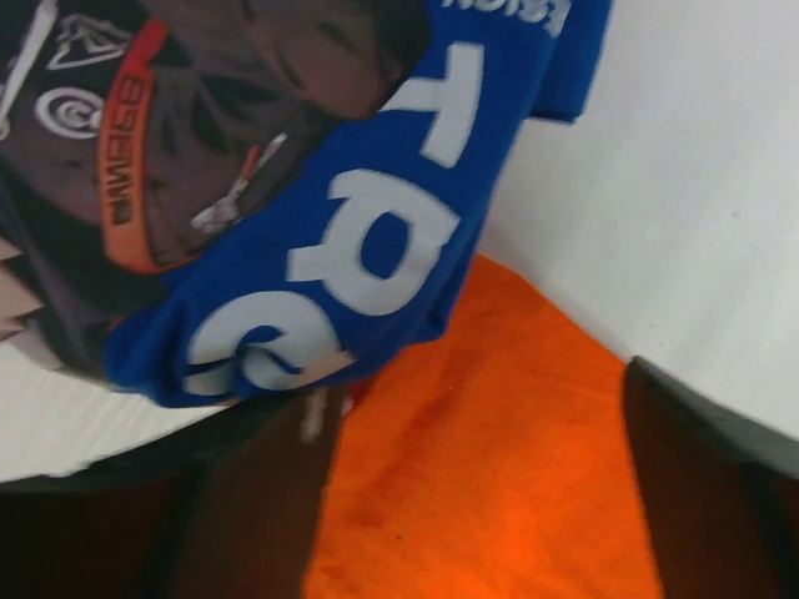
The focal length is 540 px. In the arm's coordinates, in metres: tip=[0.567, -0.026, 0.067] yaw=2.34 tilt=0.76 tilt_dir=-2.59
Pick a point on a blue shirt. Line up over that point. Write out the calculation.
Blue shirt: at (365, 250)
Going straight down, the gripper lands at: (455, 341)
Error right in the picture ≈ -0.030 m
Error up in the picture ≈ 0.034 m
Picture right, in the arm's axes = (cos(yaw), sin(yaw)) = (cos(2.34), sin(2.34)) = (-0.696, 0.718)
Picture up, in the arm's axes = (-sin(yaw), cos(yaw)) = (-0.718, -0.696)
Move = error right * picture right + error up * picture up = -0.030 * (-0.696, 0.718) + 0.034 * (-0.718, -0.696) = (-0.004, -0.045) m
Target = tip + move = (0.567, -0.026) + (-0.004, -0.045) = (0.563, -0.071) m
Length of the move = sqrt((-0.004)^2 + (-0.045)^2) = 0.045 m
Already lined up (within 0.02 m)? 0.045 >= 0.02, so no
